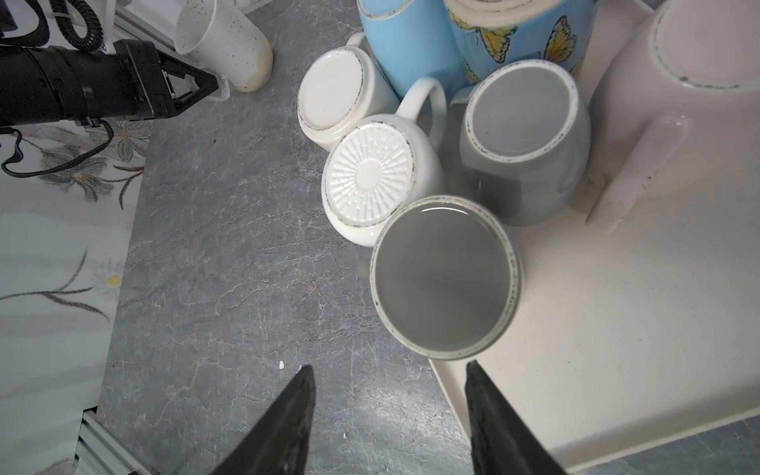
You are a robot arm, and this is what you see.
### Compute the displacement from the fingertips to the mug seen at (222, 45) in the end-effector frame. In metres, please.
left 0.212 metres; up 0.133 metres; forward 0.338 metres

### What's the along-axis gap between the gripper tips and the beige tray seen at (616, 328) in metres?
0.074 metres

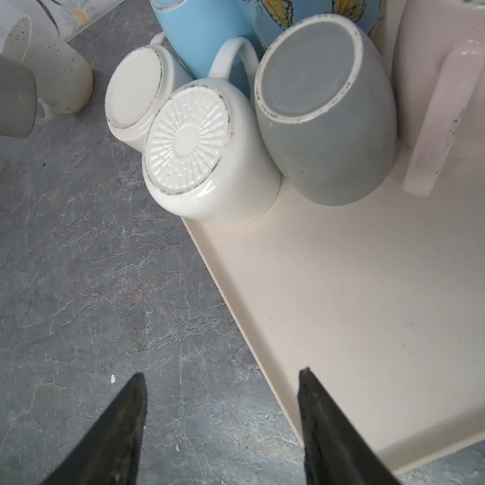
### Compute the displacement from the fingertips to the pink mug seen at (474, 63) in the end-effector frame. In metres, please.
right 0.102 metres; up 0.097 metres; forward 0.065 metres

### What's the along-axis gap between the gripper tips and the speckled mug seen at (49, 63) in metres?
0.346 metres

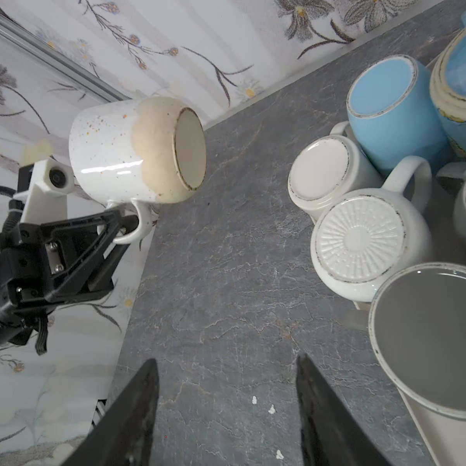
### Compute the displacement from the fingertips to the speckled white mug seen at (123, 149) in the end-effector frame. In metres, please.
left 0.081 metres; up 0.046 metres; forward 0.148 metres

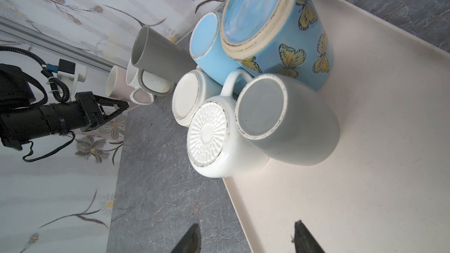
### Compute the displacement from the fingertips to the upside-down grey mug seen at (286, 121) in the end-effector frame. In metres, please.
right 0.030 metres; up 0.042 metres; forward 0.053 metres

